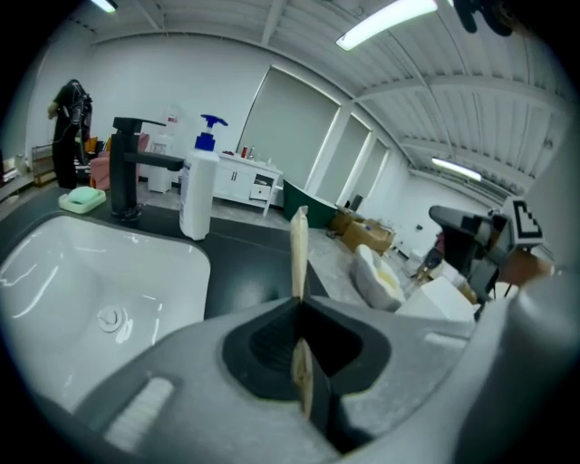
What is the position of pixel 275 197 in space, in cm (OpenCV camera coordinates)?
(-43.9, -64.0, 263.3)

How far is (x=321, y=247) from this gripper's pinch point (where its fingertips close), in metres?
2.000

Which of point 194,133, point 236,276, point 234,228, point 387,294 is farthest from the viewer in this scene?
point 194,133

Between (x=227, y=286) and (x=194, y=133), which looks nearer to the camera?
(x=227, y=286)

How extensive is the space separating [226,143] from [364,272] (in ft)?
8.997

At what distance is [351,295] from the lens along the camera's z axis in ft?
4.449

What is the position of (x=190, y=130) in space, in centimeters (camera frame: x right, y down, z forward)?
(-170.4, -157.9, 157.1)

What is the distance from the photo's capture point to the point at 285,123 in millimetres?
2110

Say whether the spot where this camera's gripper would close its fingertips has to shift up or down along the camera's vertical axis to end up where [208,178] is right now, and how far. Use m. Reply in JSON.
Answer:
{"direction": "up", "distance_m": 0.126}

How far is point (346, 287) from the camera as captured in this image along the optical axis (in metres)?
1.456

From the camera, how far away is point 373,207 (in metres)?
3.836

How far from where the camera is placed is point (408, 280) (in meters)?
2.298

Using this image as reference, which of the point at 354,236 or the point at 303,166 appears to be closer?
the point at 354,236

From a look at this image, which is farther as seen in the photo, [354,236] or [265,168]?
[354,236]

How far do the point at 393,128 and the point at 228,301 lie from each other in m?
4.093

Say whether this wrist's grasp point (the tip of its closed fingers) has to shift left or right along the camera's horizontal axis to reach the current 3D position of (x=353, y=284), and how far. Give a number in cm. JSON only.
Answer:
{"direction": "right", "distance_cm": 69.1}

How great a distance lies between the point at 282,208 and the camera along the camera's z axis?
9.348 ft

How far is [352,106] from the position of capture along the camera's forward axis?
7.040 feet

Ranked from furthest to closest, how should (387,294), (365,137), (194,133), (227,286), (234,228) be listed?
(365,137), (194,133), (387,294), (234,228), (227,286)

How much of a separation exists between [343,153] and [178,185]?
326.4 centimetres

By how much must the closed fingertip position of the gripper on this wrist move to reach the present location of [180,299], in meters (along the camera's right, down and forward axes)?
(-0.157, 0.036, 0.022)

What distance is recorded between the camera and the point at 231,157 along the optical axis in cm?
162.2

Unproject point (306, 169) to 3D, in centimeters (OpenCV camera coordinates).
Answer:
(19.8, -125.5, 273.7)

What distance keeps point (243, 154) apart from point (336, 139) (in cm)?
185.8

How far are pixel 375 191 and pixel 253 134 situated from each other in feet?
11.145

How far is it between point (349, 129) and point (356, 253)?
2.681 m
